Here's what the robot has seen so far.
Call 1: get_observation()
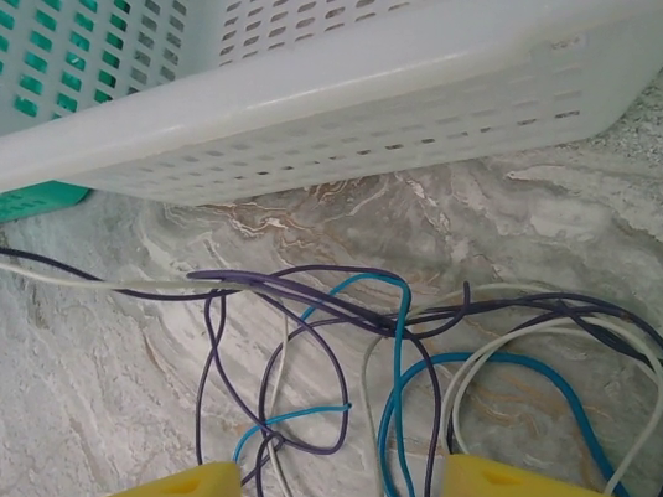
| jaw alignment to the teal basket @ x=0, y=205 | Left 18.7 cm; up 0.5 cm |
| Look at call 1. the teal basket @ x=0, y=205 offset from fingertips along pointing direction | 19.4 cm |
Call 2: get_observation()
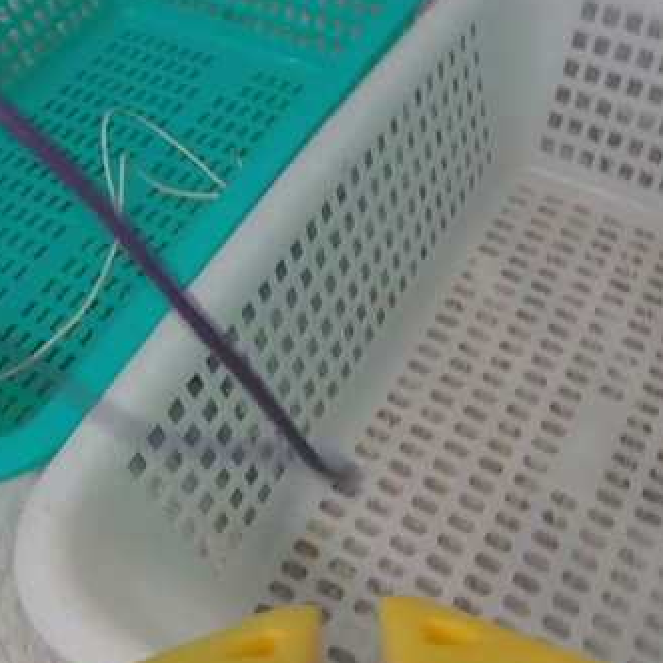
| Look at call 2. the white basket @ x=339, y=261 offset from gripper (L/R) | Left 0.1 cm |
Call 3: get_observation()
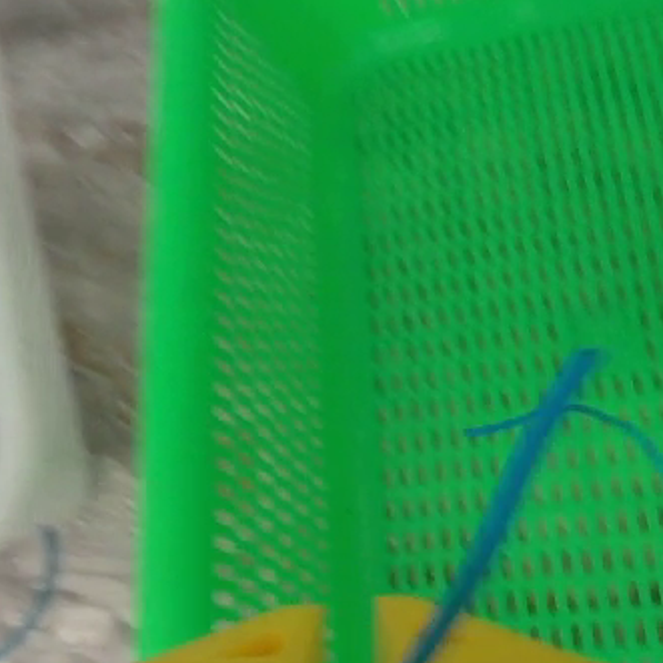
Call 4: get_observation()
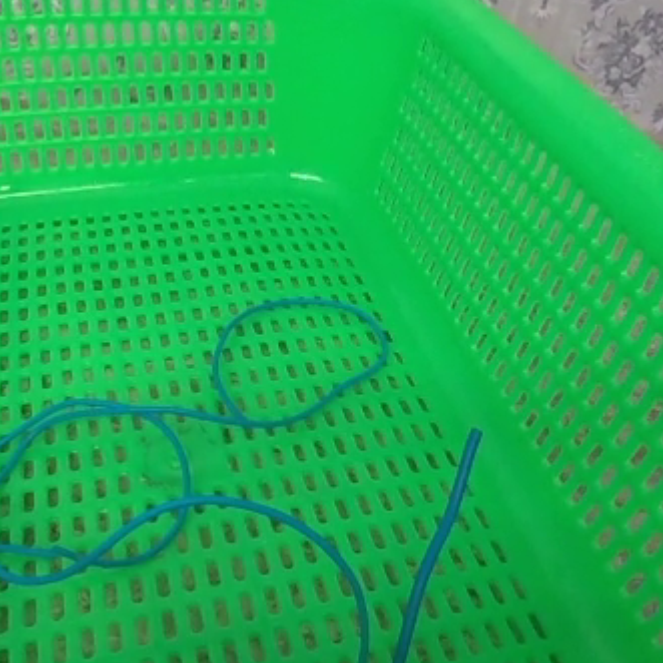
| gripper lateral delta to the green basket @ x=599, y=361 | Right 6.9 cm |
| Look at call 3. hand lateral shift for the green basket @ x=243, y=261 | Left 3.2 cm |
